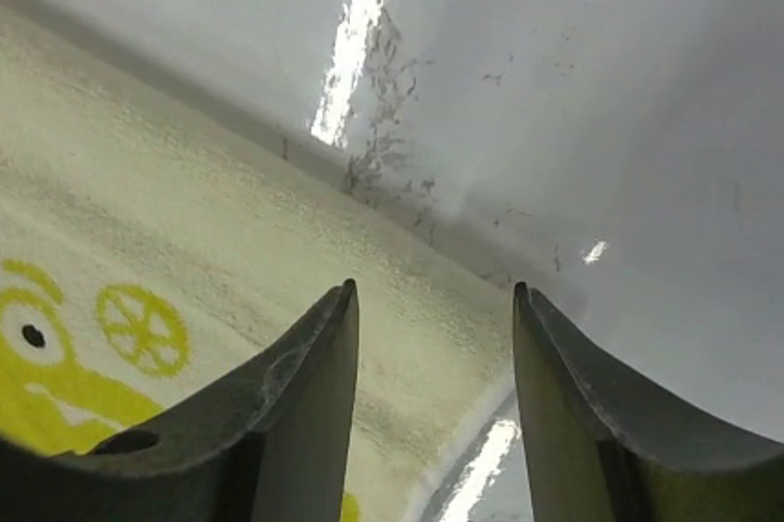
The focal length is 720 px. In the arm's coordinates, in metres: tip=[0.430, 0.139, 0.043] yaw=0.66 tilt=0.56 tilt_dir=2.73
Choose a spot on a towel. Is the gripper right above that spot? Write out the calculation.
Towel: pixel (85, 251)
Going straight down, the gripper lands at: (468, 249)
Gap right in the image ≈ -0.120 m
Gap up in the image ≈ -0.017 m
Image right, in the arm's axes = (cos(yaw), sin(yaw)) = (cos(0.66), sin(0.66)) = (0.790, 0.613)
Image up, in the arm's axes = (-sin(yaw), cos(yaw)) = (-0.613, 0.790)
Move = gap right × image right + gap up × image up = -0.120 × (0.790, 0.613) + (-0.017) × (-0.613, 0.790) = (-0.084, -0.087) m
New position = tip + move = (0.430, 0.139) + (-0.084, -0.087) = (0.346, 0.052) m
Distance to move = √((-0.084)² + (-0.087)²) = 0.121 m
Lined up (within 0.02 m)? 0.121 ≥ 0.02, so no
